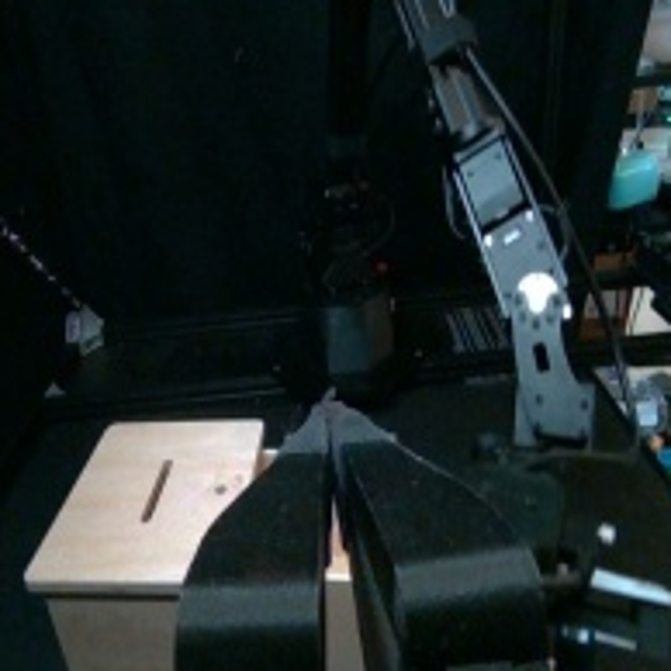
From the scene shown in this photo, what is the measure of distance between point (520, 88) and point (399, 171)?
191 mm

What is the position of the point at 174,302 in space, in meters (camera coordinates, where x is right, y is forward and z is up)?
(-0.273, 0.914, 0.042)

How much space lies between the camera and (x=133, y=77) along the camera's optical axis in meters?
0.794

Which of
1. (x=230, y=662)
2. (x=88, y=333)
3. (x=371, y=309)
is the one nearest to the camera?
(x=230, y=662)

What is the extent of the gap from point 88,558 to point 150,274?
0.564 meters

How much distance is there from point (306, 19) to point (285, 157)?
0.490 feet

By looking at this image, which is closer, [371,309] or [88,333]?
[371,309]

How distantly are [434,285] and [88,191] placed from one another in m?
0.568

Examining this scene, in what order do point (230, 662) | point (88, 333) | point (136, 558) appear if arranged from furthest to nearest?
point (88, 333) → point (136, 558) → point (230, 662)

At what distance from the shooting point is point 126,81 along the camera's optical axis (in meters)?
0.795

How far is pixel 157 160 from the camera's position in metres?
0.833

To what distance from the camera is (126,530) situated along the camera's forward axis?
1.330ft

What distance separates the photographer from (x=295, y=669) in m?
0.069

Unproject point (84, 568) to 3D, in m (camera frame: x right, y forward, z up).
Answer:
(-0.180, 0.380, -0.126)

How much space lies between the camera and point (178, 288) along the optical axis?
90.5 centimetres

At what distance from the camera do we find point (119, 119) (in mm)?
813

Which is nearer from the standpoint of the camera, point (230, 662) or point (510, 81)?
point (230, 662)

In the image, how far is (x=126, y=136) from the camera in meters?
0.822

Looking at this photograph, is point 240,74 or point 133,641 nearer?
point 133,641

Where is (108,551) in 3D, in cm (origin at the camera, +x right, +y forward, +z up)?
(-16.7, 39.1, -12.0)

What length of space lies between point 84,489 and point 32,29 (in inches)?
22.98

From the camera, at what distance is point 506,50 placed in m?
0.771

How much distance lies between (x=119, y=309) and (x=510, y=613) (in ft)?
3.076
